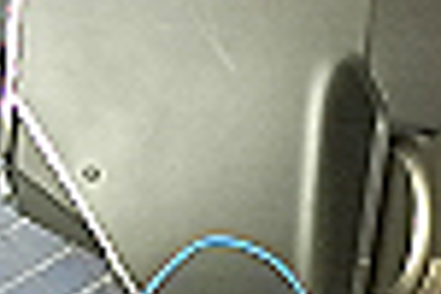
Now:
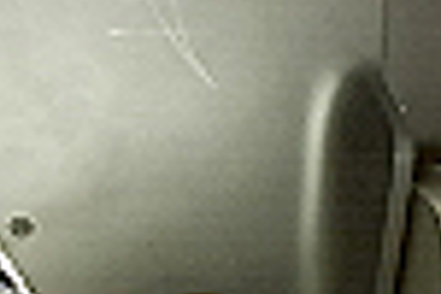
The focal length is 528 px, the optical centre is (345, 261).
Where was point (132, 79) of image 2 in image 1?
[175, 64]
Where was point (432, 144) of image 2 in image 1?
[408, 124]
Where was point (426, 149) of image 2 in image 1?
[402, 126]
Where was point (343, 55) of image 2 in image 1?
[336, 50]
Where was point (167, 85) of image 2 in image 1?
[201, 69]
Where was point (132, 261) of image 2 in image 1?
[172, 203]
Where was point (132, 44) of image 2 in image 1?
[175, 38]
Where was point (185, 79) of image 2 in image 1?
[214, 65]
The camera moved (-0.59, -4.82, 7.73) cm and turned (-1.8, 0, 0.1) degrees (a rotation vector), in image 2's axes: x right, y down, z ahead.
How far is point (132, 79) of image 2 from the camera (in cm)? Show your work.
Same point in image 1: (175, 64)
Lens distortion: small
With the camera's turn undone = (175, 64) rotated by (1.8, 0, -0.1) degrees = (173, 45)
Parallax in x = 173 - 132 = 41 px
Pixels from centre = 173 - 345 = -172 px
Depth = (focal length * move right - pixels from centre * move ahead) / parallax = (528 * (-0.59) - (-172) * 7.73) / 41 = (-311.52 - (-1329.56)) / 41 = 1018.04 / 41 = 24.8 cm
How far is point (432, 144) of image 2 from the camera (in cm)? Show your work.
Same point in image 1: (408, 124)
Lens distortion: small
With the camera's turn undone = (408, 124) rotated by (1.8, 0, -0.1) degrees = (408, 106)
Parallax in y = 106 - 144 = -38 px
Pixels from centre = 106 - 261 = -155 px
Depth = (focal length * move down - pixels from centre * move ahead) / parallax = (528 * (-4.82) - (-155) * 7.73) / (-38) = (-2544.96 - (-1198.15)) / (-38) = -1346.81 / (-38) = 35.4 cm
